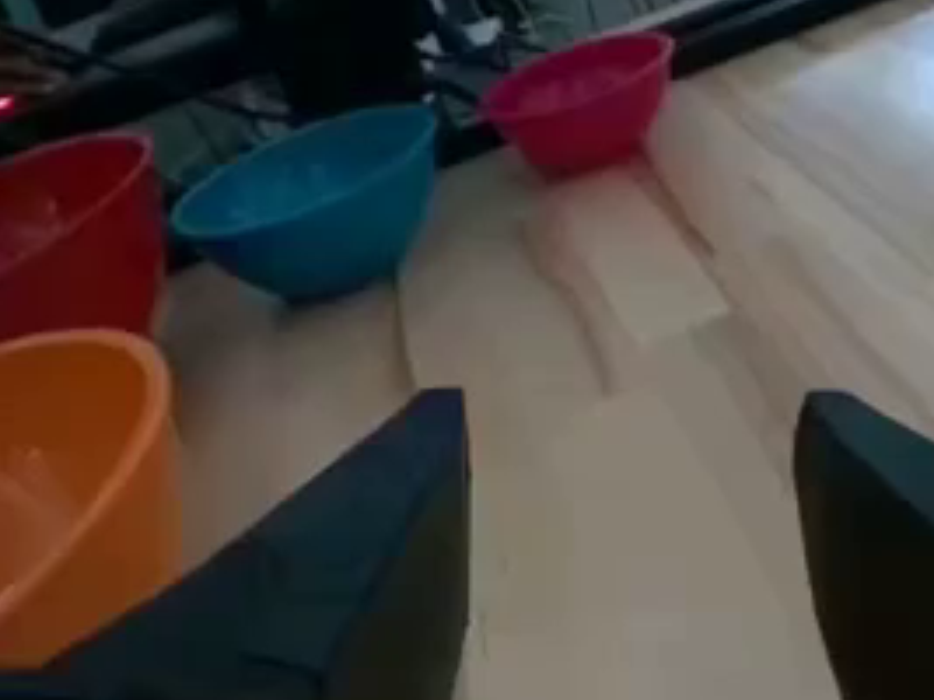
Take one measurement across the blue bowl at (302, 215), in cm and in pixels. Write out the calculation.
True size ~ 12.6 cm
Edge pixels: (212, 259), (434, 164)
Size in the image = sqrt((434 - 212)**2 + (259 - 164)**2) = 241 px
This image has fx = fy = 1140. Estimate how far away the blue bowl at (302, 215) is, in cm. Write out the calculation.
Depth = focal length * true size / size in the image = 1140 * 12.6 / 241 = 59.6 cm
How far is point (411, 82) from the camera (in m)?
0.738
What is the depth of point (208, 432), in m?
0.520
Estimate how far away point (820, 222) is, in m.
0.506
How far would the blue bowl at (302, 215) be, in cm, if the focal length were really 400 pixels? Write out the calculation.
Depth = focal length * true size / size in the image = 400 * 12.6 / 241 = 20.9 cm
